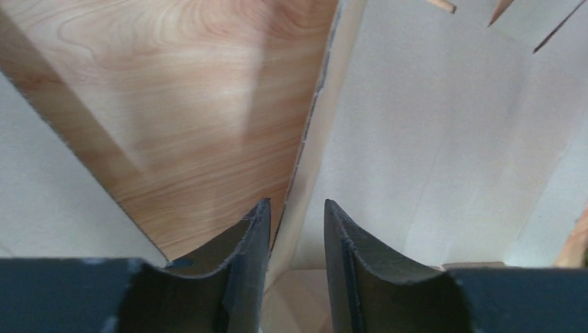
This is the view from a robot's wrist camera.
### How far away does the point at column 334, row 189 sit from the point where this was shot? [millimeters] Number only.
187

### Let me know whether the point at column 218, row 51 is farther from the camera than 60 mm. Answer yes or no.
Yes

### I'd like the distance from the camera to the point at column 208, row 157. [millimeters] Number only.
152

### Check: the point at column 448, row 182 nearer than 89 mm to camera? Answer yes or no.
No

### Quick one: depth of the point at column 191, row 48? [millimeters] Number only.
133

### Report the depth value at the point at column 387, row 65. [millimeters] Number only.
171

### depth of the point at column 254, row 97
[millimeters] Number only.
150

